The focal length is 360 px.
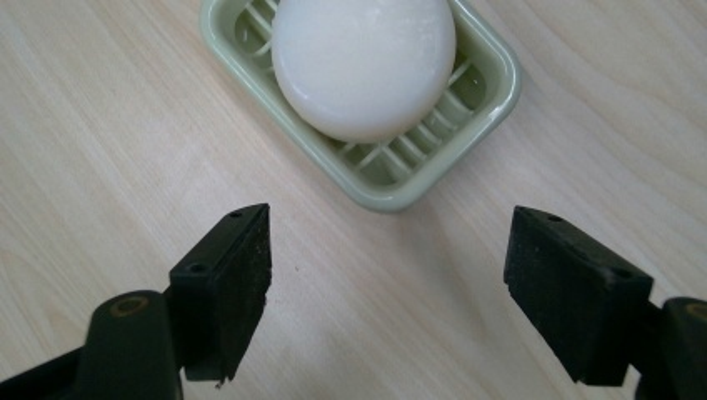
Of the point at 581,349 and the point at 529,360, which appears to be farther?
the point at 529,360

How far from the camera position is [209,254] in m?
0.072

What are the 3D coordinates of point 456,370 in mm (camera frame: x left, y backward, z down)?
(-49, -171, 81)

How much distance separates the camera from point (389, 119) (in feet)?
0.416

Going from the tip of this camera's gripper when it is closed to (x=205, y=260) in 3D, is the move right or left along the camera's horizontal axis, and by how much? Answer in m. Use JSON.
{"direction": "left", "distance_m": 0.037}

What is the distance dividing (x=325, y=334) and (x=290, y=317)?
0.019 meters

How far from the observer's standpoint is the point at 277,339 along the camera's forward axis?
17.9cm

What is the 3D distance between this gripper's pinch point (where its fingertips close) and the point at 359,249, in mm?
65

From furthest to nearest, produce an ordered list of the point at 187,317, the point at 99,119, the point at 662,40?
the point at 99,119 → the point at 662,40 → the point at 187,317

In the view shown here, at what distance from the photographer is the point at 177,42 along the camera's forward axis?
0.182 meters

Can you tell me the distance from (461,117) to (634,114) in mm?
78

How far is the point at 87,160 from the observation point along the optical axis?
0.615 ft

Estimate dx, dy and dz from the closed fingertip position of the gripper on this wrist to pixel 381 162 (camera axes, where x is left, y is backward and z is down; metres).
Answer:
(-0.004, -0.053, -0.023)

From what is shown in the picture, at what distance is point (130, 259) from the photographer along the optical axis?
18.6 centimetres

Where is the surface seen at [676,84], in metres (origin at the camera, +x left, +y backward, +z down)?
(-0.143, -0.160, -0.051)

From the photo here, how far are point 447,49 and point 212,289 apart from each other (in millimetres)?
107

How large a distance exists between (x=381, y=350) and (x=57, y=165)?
0.192m

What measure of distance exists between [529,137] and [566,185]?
1.09 inches

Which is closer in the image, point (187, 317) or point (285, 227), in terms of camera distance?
point (187, 317)

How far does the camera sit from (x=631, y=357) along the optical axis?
0.067 metres

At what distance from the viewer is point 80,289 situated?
0.189 metres

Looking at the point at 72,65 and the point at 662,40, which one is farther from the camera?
the point at 72,65

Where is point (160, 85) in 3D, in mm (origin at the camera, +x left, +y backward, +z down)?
(98, -183, -58)

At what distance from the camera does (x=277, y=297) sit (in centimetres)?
17.9

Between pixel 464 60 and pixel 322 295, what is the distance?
12.5 cm

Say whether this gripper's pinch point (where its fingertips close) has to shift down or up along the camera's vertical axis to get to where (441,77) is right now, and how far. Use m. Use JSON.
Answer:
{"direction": "up", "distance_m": 0.049}

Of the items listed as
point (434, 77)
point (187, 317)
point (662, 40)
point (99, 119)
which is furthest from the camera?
point (99, 119)
